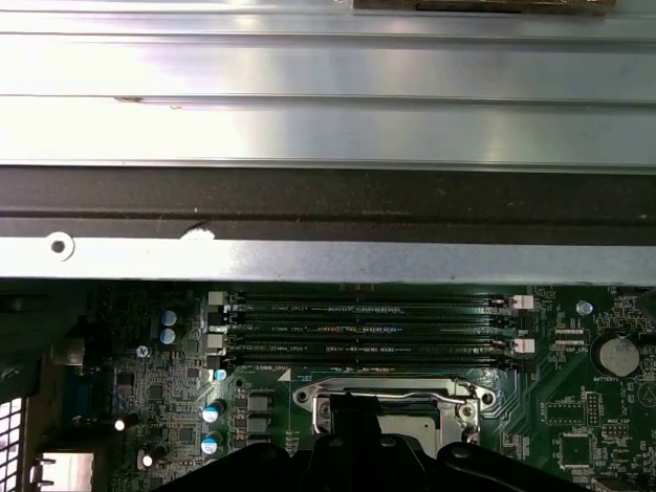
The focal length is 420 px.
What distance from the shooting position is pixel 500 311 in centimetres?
20.8

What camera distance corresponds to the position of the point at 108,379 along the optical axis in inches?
8.25

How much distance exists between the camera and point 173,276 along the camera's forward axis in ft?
0.22

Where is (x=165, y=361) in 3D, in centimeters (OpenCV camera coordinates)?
(-8.4, 5.9, 21.1)

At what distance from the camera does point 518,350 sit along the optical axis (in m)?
0.20

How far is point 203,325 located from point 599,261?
18.4 centimetres

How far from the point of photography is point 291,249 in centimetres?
6.8

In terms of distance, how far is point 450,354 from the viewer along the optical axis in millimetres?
210

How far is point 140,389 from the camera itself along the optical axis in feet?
0.69

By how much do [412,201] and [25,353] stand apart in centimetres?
15.5

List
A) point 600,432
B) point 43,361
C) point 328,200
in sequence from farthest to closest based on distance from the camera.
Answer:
point 600,432 → point 43,361 → point 328,200

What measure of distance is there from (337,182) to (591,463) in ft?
0.74

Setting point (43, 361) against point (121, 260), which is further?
point (43, 361)

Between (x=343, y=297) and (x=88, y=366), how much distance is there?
134 mm

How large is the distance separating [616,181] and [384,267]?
0.136 ft

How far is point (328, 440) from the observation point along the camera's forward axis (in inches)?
4.27

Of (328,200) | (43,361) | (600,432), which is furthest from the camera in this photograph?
(600,432)

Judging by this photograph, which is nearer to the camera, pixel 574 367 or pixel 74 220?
pixel 74 220

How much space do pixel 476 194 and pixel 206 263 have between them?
4.5 cm

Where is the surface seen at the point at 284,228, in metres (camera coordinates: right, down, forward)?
(-0.007, -0.003, 0.068)

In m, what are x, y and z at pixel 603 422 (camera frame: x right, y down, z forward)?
(0.141, 0.091, 0.208)

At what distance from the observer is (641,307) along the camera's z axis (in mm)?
214

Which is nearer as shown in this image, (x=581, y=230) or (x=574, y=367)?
(x=581, y=230)
